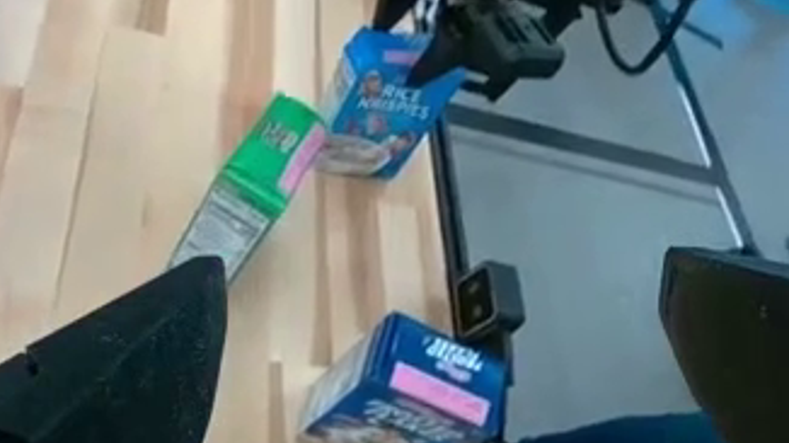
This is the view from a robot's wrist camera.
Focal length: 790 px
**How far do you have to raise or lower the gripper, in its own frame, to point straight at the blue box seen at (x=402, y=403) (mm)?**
down 207

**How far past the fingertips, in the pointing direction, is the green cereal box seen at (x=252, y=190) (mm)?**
292

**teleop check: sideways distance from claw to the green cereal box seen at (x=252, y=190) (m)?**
left 0.074

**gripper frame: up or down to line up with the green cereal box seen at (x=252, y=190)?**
down

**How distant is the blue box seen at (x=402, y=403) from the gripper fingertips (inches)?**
12.6

